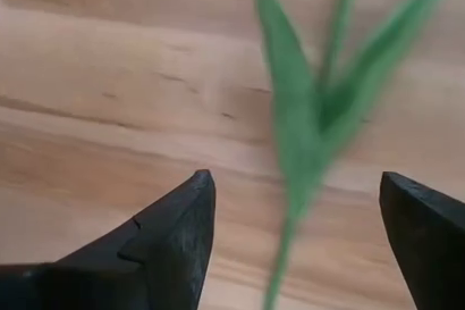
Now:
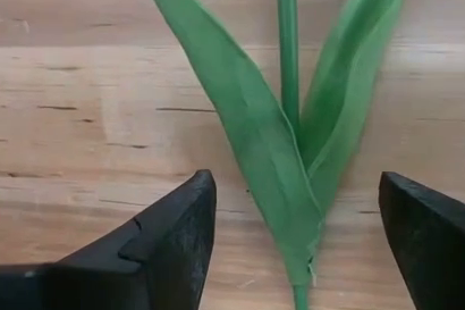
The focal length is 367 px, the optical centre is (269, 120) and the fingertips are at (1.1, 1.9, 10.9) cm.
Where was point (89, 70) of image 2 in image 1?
[197, 52]
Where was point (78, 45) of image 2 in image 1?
[193, 31]
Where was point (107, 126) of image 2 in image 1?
[205, 96]
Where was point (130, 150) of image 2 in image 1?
[219, 117]
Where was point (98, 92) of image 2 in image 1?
[202, 69]
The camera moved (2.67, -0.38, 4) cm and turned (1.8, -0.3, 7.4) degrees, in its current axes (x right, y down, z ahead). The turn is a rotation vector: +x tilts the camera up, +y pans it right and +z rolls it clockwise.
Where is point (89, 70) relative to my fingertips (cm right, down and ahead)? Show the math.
Same point in image 1: (197, 52)
Lens distortion: small
Without the rotation = (197, 52) rotated by (-1.8, 0.3, -7.4) degrees = (192, 74)
Disparity in x = 192 − 89 = 103 px
Pixels from centre = 192 − 269 = -77 px
Depth = (focal length × move right − pixels from centre × move ahead) ÷ disparity = (367 × 2.67 − (-77) × 4) ÷ 103 = (979.89 − (-308)) ÷ 103 = 1287.89 ÷ 103 = 12.5 cm
Right of the camera = (x − centre x) × depth ÷ focal length = (89 − 269) × 12.5 ÷ 367 = -6.1 cm
Down from the camera = (y − centre y) × depth ÷ focal length = (70 − 120) × 12.5 ÷ 367 = -1.7 cm
Offset = (right, down, depth) − fingertips = (-6.1, -1.7, 12.5) − (1.1, 1.9, 10.9) = (-7.2, -3.6, 1.6) cm
Between the fingers? no
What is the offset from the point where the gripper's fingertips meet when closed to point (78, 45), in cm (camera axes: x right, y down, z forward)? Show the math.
Same point in image 1: (193, 31)
Lens distortion: small
Without the rotation = (193, 31) rotated by (-1.8, 0.3, -7.4) degrees = (185, 53)
Disparity in x = 185 − 78 = 107 px
Pixels from centre = 185 − 269 = -84 px
Depth = (focal length × move right − pixels from centre × move ahead) ÷ disparity = (367 × 2.67 − (-84) × 4) ÷ 107 = (979.89 − (-336)) ÷ 107 = 1315.89 ÷ 107 = 12.3 cm
Right of the camera = (x − centre x) × depth ÷ focal length = (78 − 269) × 12.3 ÷ 367 = -6.4 cm
Down from the camera = (y − centre y) × depth ÷ focal length = (45 − 120) × 12.3 ÷ 367 = -2.5 cm
Offset = (right, down, depth) − fingertips = (-6.4, -2.5, 12.3) − (1.1, 1.9, 10.9) = (-7.5, -4.4, 1.4) cm
Between the fingers? no
